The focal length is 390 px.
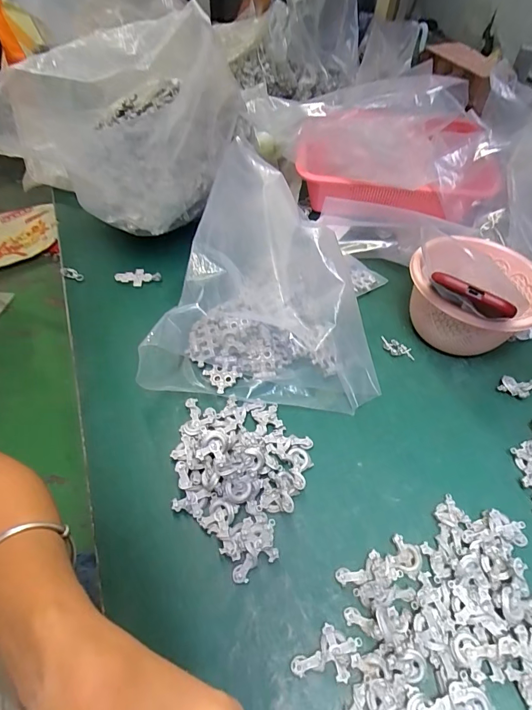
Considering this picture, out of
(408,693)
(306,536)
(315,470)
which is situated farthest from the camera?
(315,470)

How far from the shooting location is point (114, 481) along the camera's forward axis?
0.36 m

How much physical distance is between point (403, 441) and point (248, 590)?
204mm

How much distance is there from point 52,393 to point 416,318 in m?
1.27

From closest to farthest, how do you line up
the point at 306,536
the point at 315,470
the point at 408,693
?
the point at 408,693 → the point at 306,536 → the point at 315,470

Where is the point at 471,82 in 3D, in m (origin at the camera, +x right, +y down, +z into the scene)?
(0.470, -0.623, 0.896)

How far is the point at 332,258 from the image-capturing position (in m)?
0.39

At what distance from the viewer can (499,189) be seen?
54.4 centimetres

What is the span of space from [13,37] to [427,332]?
5.134 feet

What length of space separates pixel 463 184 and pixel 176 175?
0.41 m

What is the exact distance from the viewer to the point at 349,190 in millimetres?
579

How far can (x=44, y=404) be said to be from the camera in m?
1.33

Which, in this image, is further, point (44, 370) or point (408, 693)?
point (44, 370)

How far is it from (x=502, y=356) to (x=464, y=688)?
1.130 ft

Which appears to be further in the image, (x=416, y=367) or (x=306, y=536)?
(x=416, y=367)

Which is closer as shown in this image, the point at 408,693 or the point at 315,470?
the point at 408,693

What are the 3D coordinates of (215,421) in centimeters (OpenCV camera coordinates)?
(-5.0, 6.6, 39.1)

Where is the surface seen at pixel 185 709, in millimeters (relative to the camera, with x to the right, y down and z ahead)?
(-31, 138, 152)

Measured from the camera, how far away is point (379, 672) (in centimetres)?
27.2

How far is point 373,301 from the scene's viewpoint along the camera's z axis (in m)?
0.53

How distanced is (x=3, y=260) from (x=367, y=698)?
76.73 inches

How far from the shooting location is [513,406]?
0.43m

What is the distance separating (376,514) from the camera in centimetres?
35.2
